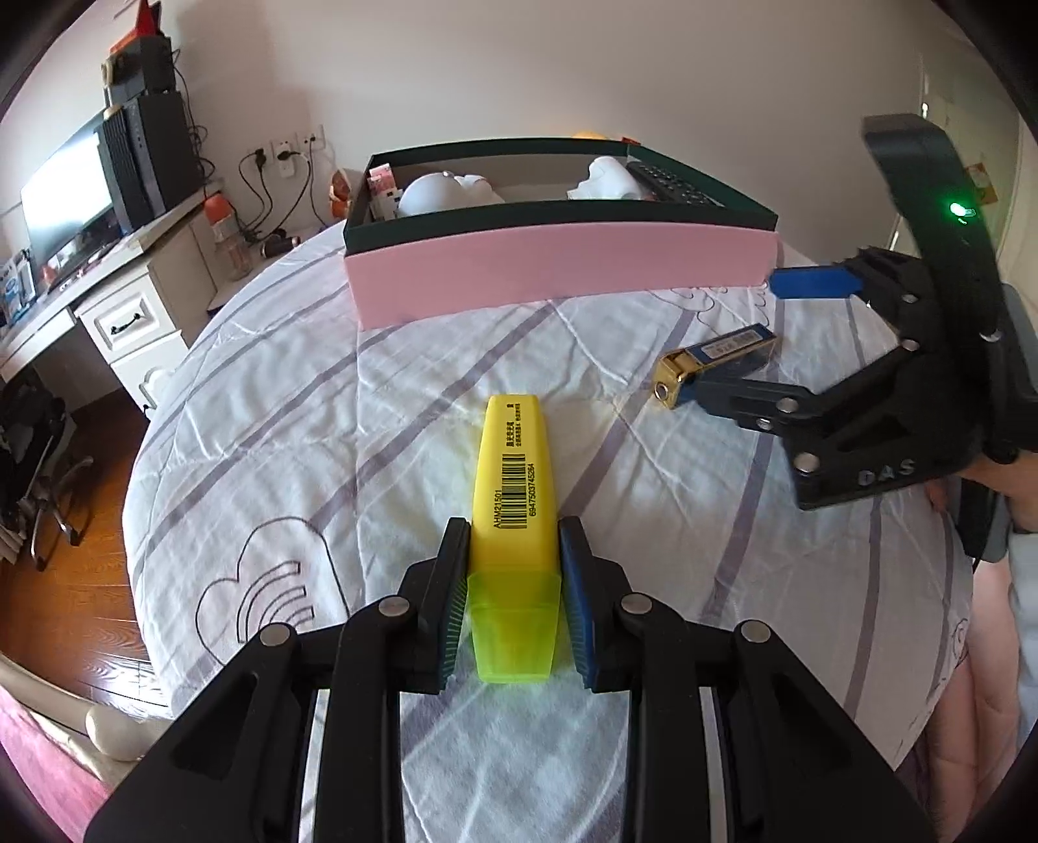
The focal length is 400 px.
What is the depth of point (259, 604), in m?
0.10
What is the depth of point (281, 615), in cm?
10.2
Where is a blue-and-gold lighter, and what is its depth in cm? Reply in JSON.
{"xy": [751, 344], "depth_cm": 16.6}
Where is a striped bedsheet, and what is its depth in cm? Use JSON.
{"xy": [308, 458], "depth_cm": 14.4}
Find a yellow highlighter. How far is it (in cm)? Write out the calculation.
Pixel: (513, 551)
Edge pixels: (470, 538), (556, 538)
Apparent size = 556 − 470 = 86 px
Physical size ≈ 2.3 cm
Depth = focal length × physical size / apparent size = 400 × 2.3 / 86 = 10.7 cm
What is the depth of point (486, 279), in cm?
20.1
